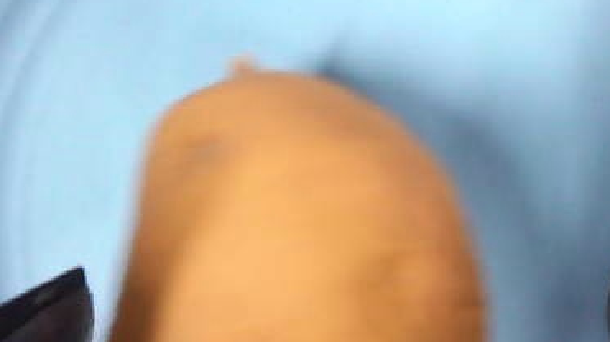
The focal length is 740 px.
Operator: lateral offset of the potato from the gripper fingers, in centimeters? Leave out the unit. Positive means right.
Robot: -0.7
